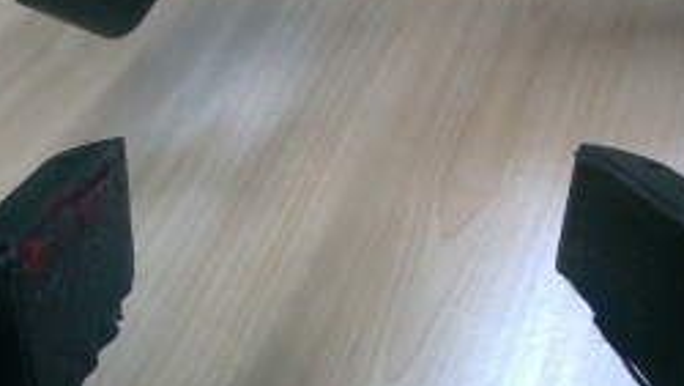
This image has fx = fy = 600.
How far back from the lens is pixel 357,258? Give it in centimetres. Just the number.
23.0

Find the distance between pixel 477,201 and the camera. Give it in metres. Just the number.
0.244

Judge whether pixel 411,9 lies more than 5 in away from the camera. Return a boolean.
true

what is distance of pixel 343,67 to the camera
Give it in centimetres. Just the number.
26.7

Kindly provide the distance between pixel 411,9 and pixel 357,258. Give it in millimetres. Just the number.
129

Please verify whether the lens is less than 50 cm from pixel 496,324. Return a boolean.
true

